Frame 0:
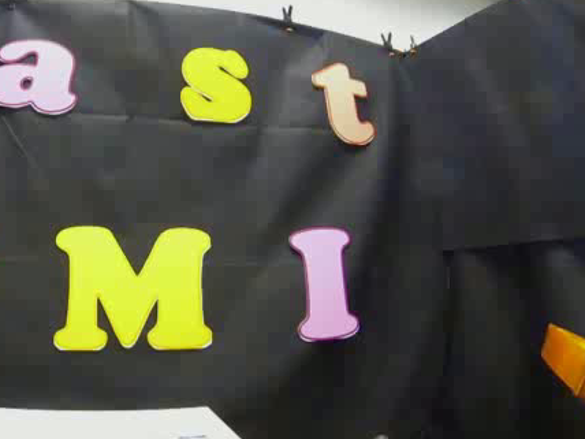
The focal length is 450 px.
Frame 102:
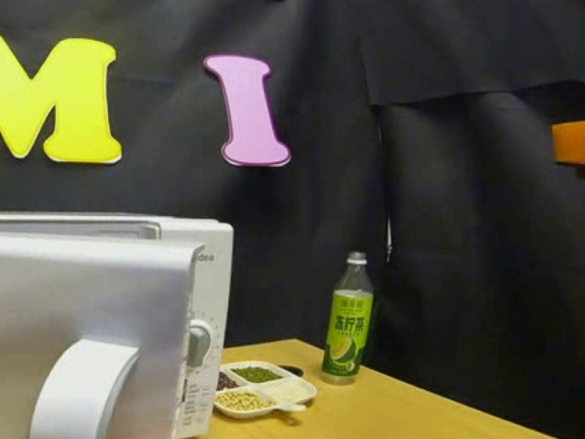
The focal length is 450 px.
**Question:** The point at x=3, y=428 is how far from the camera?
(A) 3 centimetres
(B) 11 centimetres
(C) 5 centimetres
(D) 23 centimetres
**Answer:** B

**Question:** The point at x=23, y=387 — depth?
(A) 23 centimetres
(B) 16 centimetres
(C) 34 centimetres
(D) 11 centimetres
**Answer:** D

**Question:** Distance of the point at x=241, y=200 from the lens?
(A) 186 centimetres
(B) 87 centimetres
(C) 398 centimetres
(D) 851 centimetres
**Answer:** B

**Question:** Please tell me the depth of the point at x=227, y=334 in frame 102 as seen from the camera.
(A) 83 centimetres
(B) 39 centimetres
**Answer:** A

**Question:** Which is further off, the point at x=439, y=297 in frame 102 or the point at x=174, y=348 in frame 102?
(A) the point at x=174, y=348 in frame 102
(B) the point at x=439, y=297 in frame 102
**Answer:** B

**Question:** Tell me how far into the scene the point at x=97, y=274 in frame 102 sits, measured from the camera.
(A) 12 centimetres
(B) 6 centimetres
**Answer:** A

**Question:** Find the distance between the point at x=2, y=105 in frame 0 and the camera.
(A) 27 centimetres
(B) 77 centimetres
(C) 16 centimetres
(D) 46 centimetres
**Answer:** B

